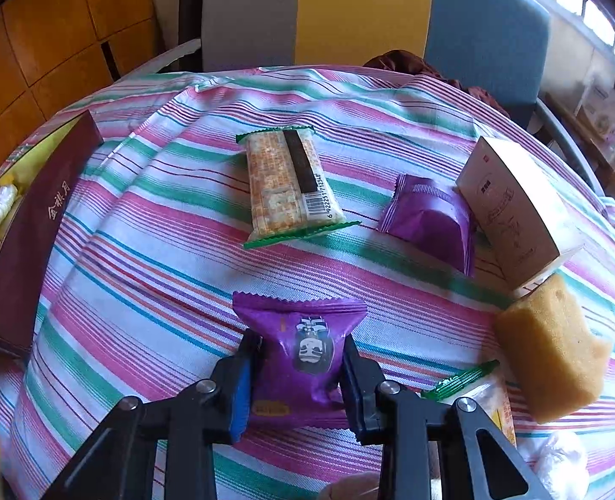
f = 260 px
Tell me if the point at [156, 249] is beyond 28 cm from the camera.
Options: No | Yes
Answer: No
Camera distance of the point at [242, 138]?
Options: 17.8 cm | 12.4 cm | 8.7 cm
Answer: 17.8 cm
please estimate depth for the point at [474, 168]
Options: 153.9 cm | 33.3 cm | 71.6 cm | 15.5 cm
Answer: 15.5 cm
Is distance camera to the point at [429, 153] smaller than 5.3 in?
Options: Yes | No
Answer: No
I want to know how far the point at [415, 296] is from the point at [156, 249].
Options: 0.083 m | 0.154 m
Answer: 0.154 m
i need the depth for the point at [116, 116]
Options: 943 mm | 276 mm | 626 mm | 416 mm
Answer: 276 mm
